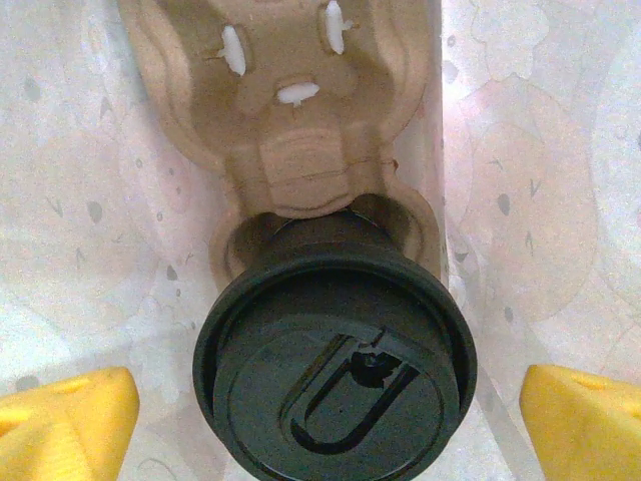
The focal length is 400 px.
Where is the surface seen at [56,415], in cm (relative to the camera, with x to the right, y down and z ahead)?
(-4.7, 3.1, 7.0)

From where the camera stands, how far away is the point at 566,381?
7.9 centimetres

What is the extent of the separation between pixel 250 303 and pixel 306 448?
38mm

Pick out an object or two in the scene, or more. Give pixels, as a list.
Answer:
- cardboard cup tray (300, 130)
- coffee cup (336, 373)

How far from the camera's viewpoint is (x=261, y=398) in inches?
3.49

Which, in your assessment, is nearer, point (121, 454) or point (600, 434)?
point (600, 434)

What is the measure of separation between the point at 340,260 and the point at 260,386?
0.033 meters

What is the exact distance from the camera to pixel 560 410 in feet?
0.261

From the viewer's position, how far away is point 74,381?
0.083 m

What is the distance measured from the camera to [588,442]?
7.1 cm

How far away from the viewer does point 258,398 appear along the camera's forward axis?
89mm

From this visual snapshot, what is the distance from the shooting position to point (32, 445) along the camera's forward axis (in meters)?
0.063

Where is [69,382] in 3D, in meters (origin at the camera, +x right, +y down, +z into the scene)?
(-0.053, 0.030, 0.082)

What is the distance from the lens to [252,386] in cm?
8.7

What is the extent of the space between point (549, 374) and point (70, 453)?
9.7cm

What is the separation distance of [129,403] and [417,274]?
2.94 inches
